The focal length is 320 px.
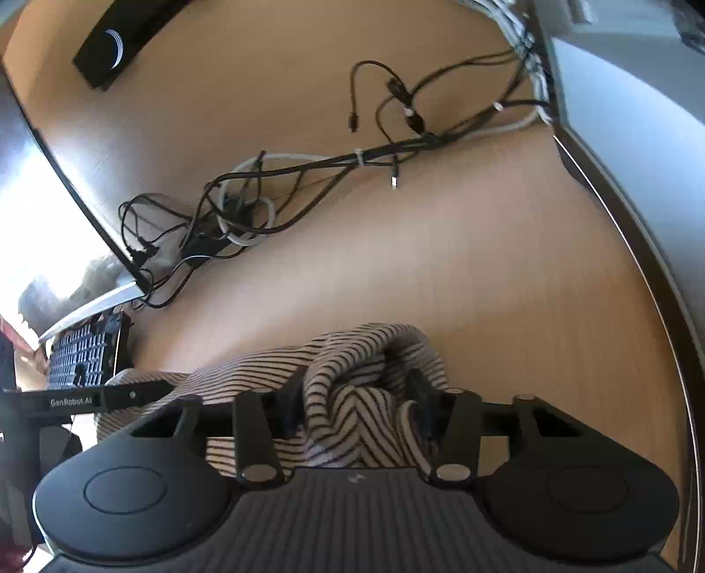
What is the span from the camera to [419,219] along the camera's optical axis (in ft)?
0.905

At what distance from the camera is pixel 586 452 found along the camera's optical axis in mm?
52

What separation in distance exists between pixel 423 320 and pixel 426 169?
0.180 meters

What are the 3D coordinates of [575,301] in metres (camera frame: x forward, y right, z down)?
(0.167, 0.134, 0.003)

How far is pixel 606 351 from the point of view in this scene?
0.453ft

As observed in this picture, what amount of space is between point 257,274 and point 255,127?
176 mm

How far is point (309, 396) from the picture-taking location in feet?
0.340

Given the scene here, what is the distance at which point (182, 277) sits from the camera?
422 mm

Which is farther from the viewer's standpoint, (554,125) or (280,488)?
(554,125)

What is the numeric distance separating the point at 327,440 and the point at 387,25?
0.338 meters

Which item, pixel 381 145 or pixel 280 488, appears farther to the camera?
pixel 381 145

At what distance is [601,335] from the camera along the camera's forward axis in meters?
0.145

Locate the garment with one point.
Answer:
[247, 370]

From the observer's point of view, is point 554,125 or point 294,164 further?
point 294,164

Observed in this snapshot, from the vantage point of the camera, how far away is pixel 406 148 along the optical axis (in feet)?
1.033

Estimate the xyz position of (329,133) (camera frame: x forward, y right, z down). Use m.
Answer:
(0.330, -0.028, -0.180)

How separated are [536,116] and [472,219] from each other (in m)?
0.171

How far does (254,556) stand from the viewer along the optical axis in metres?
0.035
